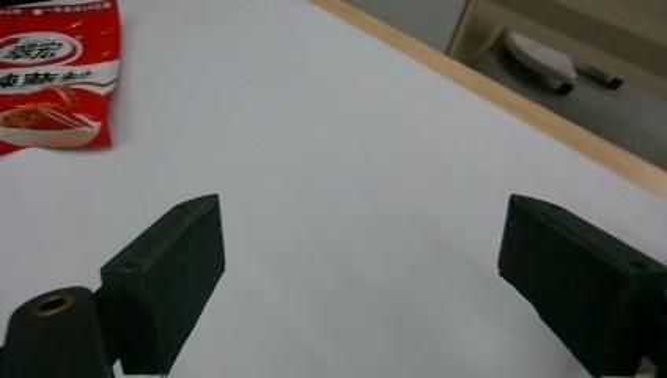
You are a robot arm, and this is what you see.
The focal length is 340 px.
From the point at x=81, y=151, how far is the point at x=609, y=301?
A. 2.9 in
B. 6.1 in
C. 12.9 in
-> C
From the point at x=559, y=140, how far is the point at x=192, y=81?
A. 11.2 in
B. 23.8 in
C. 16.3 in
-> C
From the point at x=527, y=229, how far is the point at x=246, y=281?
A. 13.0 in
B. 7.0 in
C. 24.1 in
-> B
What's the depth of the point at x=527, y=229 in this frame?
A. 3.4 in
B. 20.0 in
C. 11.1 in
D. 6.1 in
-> A
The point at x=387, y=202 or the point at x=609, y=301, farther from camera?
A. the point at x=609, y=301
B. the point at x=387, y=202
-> B
